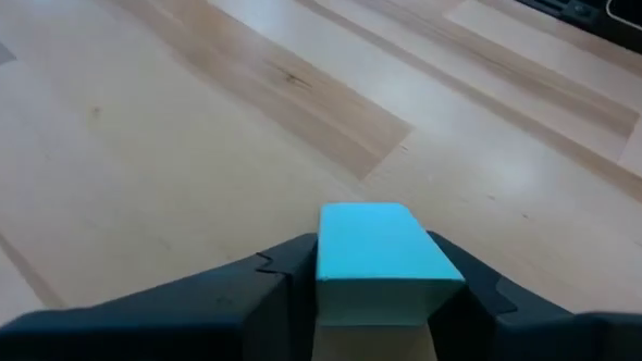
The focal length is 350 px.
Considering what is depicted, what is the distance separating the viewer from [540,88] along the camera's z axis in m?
0.162

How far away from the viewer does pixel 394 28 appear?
18.5 centimetres

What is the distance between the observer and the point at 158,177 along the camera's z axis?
0.407 feet

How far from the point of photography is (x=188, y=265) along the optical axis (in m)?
0.106

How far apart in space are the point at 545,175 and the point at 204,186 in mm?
127

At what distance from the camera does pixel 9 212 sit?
0.114 m

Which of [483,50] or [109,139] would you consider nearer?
[109,139]

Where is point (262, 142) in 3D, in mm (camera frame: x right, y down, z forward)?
(-22, -14, 135)

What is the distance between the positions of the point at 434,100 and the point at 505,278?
9.9cm

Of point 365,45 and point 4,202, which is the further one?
point 365,45

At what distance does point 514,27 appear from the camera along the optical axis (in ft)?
0.627

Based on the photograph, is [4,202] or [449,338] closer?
[449,338]

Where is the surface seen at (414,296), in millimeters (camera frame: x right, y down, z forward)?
(20, 24, 73)

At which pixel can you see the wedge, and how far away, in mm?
[382, 253], 78 mm

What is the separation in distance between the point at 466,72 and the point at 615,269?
0.102 meters

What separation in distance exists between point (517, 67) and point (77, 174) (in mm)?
194

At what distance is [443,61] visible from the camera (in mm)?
171

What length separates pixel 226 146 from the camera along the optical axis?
0.133 meters
